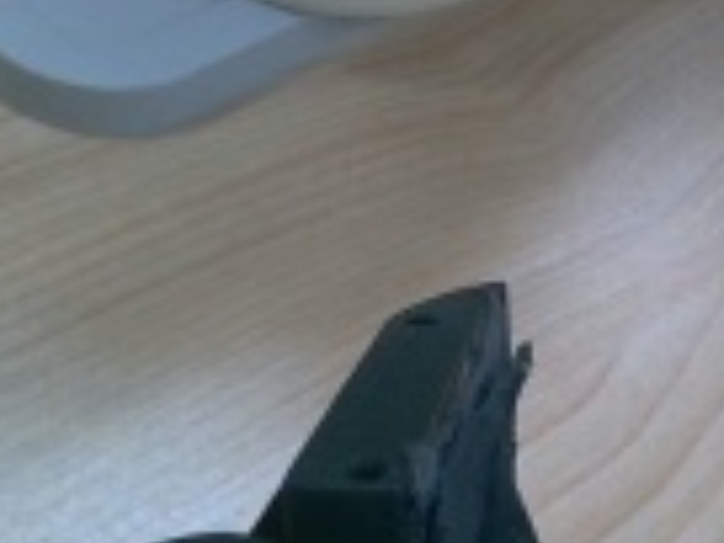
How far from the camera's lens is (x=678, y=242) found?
20.5cm

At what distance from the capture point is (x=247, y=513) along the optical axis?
0.17 m

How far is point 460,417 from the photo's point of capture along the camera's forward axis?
86mm

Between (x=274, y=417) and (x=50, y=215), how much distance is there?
4.4 centimetres

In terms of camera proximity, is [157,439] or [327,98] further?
[327,98]

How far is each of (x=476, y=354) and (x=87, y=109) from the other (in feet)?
0.36

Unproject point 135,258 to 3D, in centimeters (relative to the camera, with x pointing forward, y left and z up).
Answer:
(18.5, 3.2, 0.2)

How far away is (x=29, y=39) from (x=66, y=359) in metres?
0.05

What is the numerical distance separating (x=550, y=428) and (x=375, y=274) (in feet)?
0.12

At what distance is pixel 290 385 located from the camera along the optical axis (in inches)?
7.07

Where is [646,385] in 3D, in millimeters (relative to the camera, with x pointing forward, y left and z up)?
(190, -47, -19)

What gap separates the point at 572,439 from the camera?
18.3cm

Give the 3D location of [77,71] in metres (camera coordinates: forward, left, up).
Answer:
(0.186, 0.039, 0.029)

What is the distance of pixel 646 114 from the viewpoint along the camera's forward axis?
218mm

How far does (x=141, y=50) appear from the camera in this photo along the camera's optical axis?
0.625 ft

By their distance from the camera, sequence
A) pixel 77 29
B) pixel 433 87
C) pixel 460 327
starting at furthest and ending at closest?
pixel 433 87
pixel 77 29
pixel 460 327

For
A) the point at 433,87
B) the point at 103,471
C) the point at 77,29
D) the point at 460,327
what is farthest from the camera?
the point at 433,87

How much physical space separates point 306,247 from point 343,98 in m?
0.03

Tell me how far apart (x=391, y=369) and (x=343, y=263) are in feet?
0.32

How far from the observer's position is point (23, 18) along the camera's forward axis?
0.19m

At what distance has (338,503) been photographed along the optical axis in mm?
75

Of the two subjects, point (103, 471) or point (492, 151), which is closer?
point (103, 471)

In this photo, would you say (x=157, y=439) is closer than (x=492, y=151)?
Yes
